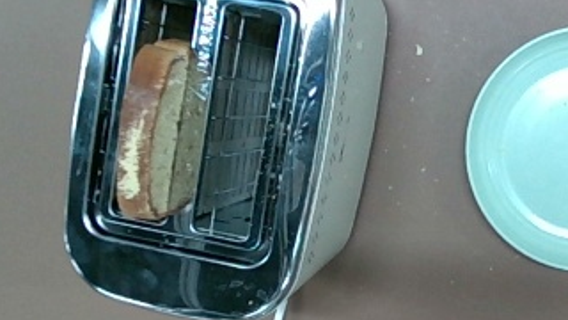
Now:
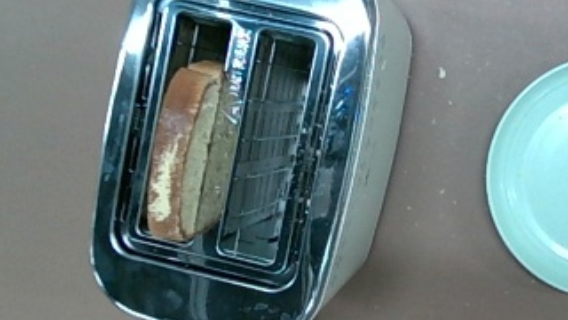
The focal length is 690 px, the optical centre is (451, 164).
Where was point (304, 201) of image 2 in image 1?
[276, 176]
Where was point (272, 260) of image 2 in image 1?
[246, 237]
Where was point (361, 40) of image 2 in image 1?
[327, 11]
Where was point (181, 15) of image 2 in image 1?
out of view
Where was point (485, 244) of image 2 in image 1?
[468, 221]
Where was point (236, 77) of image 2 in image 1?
[204, 53]
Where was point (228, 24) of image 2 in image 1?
[193, 0]
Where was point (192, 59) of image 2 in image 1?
[160, 38]
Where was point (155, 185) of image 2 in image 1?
[123, 162]
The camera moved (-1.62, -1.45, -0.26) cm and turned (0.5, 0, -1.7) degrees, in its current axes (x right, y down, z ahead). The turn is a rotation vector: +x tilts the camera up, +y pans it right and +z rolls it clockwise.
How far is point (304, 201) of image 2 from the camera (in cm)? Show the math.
Same point in image 1: (276, 176)
Lens distortion: small
Without the rotation = (276, 176) rotated by (-0.5, 0, 1.7) degrees = (276, 177)
Shift in x = 276 - 304 = -28 px
Pixels from centre = 276 - 451 = -175 px
Depth = (focal length * move right - pixels from centre * move ahead) / shift = (690 * (-1.62) - (-175) * (-0.26)) / (-28) = (-1117.8 - 45.5) / (-28) = -1163.3 / (-28) = 41.5 cm
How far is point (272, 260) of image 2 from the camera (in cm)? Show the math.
Same point in image 1: (246, 237)
Lens distortion: small
Without the rotation = (246, 237) rotated by (-0.5, 0, 1.7) degrees = (244, 237)
Shift in x = 244 - 272 = -28 px
Pixels from centre = 244 - 451 = -207 px
Depth = (focal length * move right - pixels from centre * move ahead) / shift = (690 * (-1.62) - (-207) * (-0.26)) / (-28) = (-1117.8 - 53.82) / (-28) = -1171.62 / (-28) = 41.8 cm
